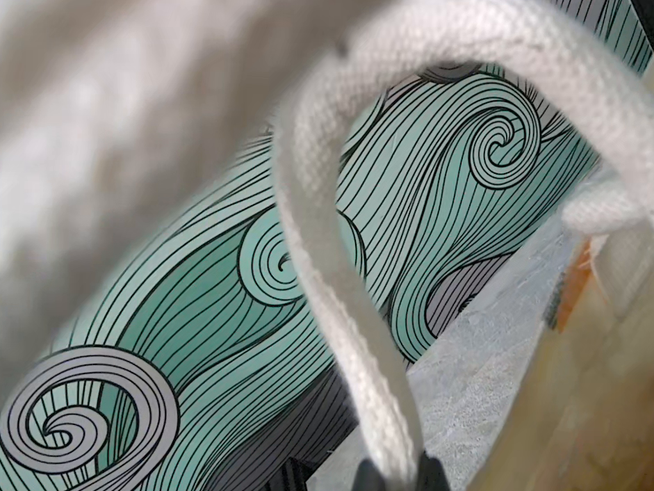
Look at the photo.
Input: Which lies at the greater depth: the point at <257, 444> or the point at <460, 415>?
Output: The point at <257, 444>
Input: Which lies at the greater depth: the point at <327, 206> or the point at <526, 133>?
Output: The point at <526, 133>
Input: Which lies at the greater depth: the point at <253, 412> or the point at <284, 158>?
Output: The point at <253, 412>
Input: distance from camera to the point at <517, 311>?
Output: Approximately 51.3cm
Input: The point at <284, 158> is how far from the point at <460, 415>?
Output: Approximately 47.0cm
